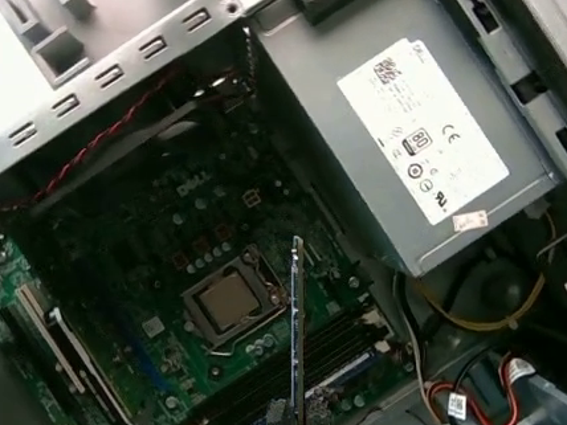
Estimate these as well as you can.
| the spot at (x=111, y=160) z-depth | 9 in |
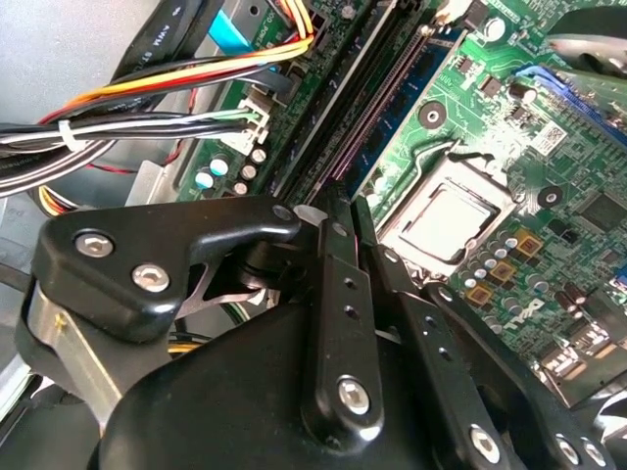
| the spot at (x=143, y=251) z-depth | 3 in |
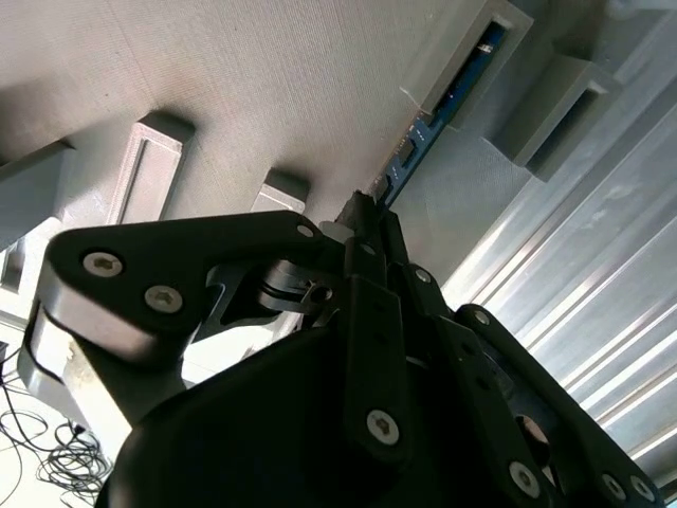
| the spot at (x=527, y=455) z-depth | 3 in |
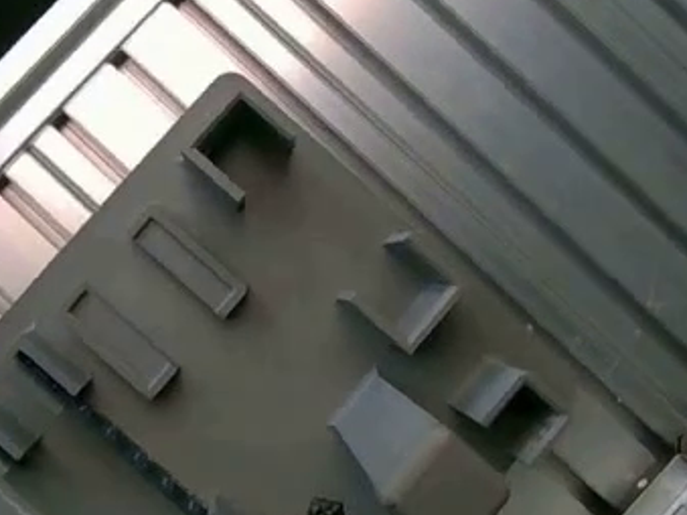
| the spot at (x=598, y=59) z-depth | 15 in |
